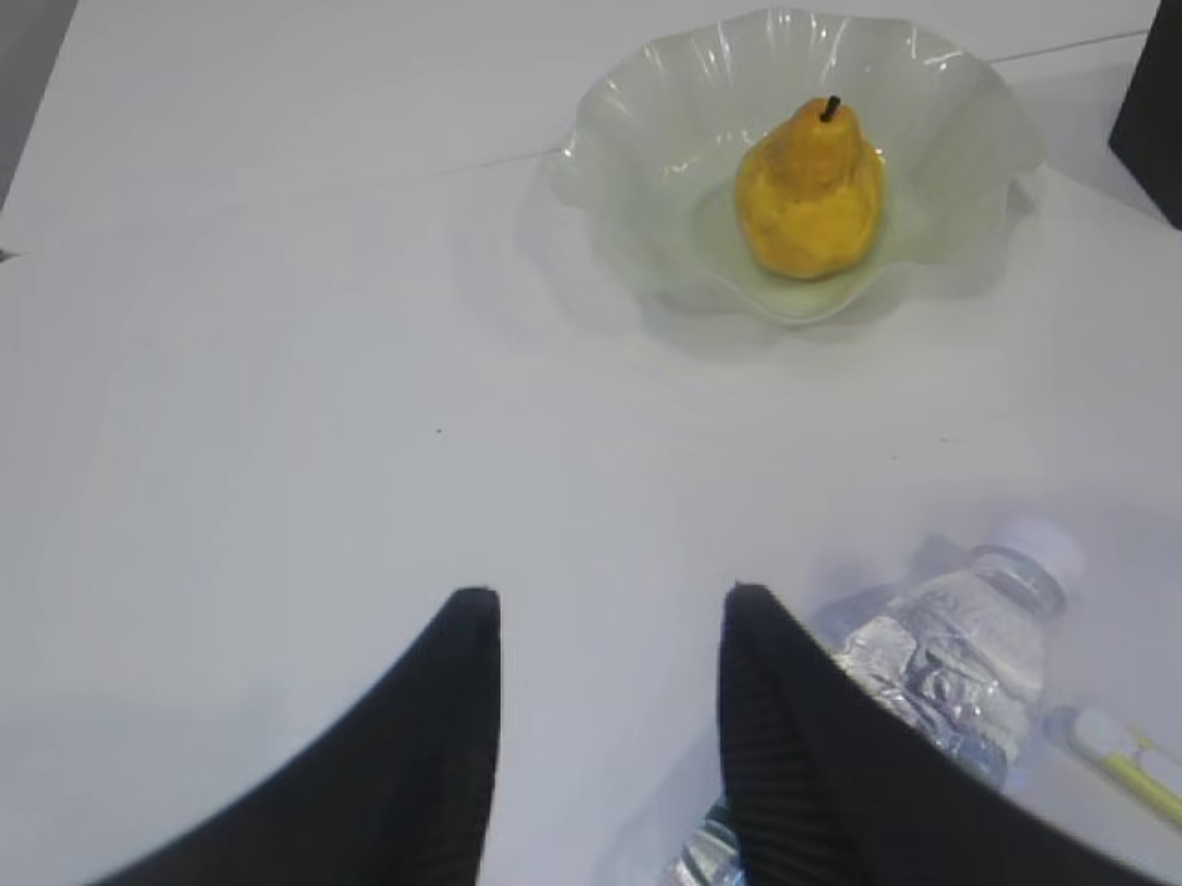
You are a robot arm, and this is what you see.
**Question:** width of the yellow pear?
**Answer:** Roughly 2.6 inches.

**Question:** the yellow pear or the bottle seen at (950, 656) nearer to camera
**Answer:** Going with the bottle.

